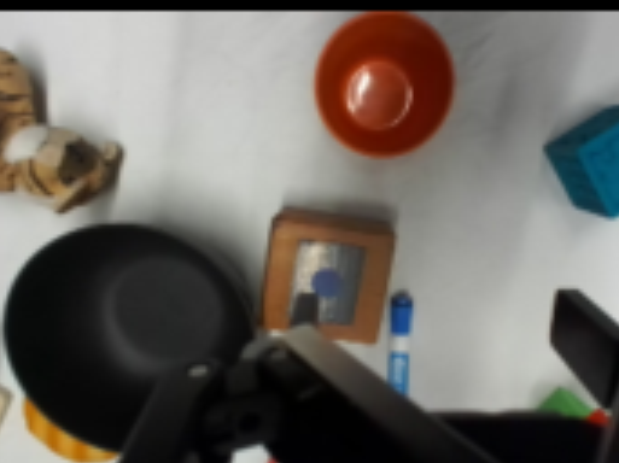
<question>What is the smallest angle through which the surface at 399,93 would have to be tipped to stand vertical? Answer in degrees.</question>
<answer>86</answer>
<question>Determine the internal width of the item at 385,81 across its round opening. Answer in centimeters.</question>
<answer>7</answer>
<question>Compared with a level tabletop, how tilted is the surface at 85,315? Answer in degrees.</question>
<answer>43</answer>
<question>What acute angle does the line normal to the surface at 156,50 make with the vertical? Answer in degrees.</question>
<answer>0</answer>
